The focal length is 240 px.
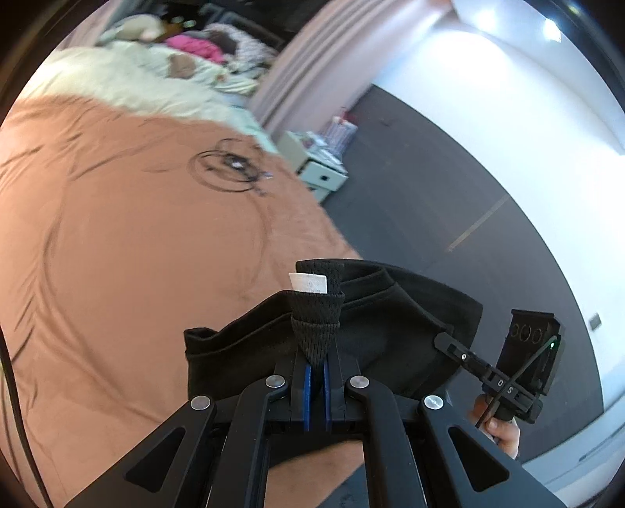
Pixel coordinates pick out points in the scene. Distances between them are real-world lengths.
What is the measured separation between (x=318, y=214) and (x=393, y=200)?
0.803 meters

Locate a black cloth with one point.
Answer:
[391,313]

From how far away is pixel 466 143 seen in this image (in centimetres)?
106.9

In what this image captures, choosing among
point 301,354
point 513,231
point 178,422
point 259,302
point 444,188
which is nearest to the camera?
point 178,422

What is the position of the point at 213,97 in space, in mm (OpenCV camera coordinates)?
(-432, -743, 773)

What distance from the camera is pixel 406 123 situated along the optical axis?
128.2cm

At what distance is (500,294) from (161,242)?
147.5cm

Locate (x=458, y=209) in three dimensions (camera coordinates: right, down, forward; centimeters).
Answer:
(81.2, -34.9, 116.4)

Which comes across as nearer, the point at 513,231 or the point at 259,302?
the point at 259,302

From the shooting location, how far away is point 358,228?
159.3 cm

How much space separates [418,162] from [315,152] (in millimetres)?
653

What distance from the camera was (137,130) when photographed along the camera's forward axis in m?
0.463

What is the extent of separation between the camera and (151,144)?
0.478 metres

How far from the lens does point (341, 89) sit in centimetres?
126.0

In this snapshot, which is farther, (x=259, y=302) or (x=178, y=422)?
(x=259, y=302)

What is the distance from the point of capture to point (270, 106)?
1.209 metres

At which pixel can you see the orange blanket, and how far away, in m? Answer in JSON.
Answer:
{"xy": [137, 254], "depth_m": 0.323}

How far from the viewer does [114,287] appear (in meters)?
0.265

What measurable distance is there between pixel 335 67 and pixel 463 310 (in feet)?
5.179
